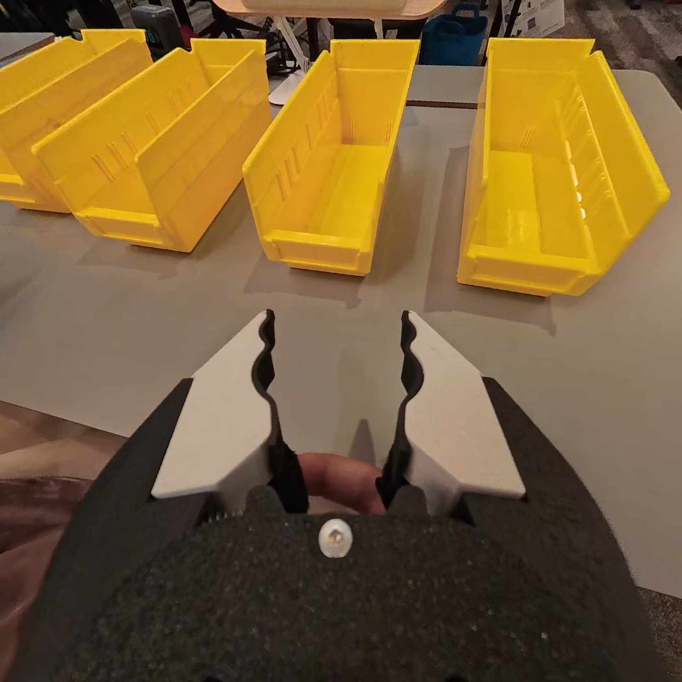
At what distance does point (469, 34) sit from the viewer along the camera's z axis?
179.9 centimetres

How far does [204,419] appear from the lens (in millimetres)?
76

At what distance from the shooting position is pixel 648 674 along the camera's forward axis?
0.039 meters

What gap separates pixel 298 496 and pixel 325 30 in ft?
10.399

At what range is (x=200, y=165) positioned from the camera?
294 mm

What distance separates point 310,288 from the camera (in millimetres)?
281

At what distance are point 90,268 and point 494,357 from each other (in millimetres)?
415

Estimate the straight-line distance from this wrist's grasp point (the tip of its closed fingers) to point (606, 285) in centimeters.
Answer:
27.3

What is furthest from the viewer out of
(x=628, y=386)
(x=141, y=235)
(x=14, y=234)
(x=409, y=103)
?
(x=409, y=103)

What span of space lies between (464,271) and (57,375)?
1.179 feet

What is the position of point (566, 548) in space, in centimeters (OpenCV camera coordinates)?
(4.1, 3.7, 5.2)

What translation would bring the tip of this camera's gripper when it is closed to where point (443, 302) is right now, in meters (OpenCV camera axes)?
(0.095, -0.021, 0.113)

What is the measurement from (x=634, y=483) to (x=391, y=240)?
272 mm

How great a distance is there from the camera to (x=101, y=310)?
28.0 centimetres

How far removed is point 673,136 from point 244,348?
2.032 feet

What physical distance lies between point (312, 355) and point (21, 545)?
0.785ft

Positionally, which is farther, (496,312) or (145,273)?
(145,273)

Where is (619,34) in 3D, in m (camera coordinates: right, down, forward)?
(2.173, -2.392, 2.234)

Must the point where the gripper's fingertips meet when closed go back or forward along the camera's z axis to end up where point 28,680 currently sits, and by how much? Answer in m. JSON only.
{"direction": "back", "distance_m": 0.113}

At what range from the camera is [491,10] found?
2.608 meters

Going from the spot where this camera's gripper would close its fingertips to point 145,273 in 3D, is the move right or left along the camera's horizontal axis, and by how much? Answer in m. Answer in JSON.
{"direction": "left", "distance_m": 0.206}

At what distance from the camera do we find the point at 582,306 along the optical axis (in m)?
0.254

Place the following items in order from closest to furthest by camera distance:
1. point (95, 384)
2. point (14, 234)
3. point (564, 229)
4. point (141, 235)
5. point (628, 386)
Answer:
point (628, 386)
point (95, 384)
point (564, 229)
point (141, 235)
point (14, 234)

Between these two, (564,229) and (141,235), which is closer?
(564,229)

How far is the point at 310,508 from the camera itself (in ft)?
0.640

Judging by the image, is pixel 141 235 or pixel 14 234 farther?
pixel 14 234

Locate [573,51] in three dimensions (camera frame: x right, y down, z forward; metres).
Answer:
(0.250, -0.312, 0.308)
